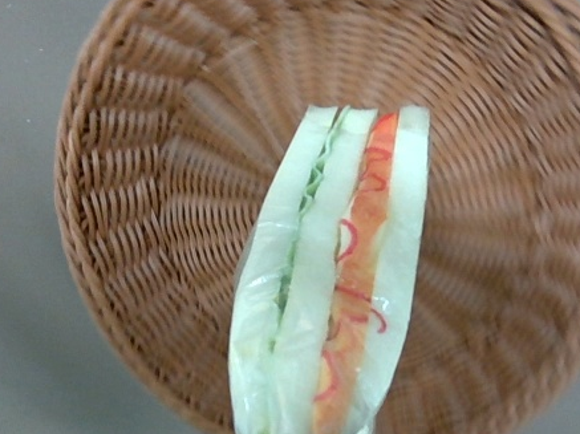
<question>Estimate the distance from the camera to the wedge sandwich near (336, 288). (Unit: mm)</question>
<answer>139</answer>
<question>the depth at the wicker basket near (515, 203) in mm?</question>
<answer>270</answer>
<question>If you stretched a string from the wedge sandwich near (336, 288) straight to pixel (532, 368), how long would it be in mm?</question>
<answer>166</answer>
<question>Determine the distance from pixel (303, 264) to the wicker basket near (515, 203). (Unit: mm)</question>
<answer>175</answer>
<question>Which has the larger depth value, pixel (316, 278) or pixel (532, 368)?</question>
<answer>pixel (532, 368)</answer>
<question>distance camera pixel (182, 132)
(Unit: mm)</question>
<answer>310</answer>
<question>From the camera, how far is pixel (303, 264) in mm?</question>
<answer>144</answer>
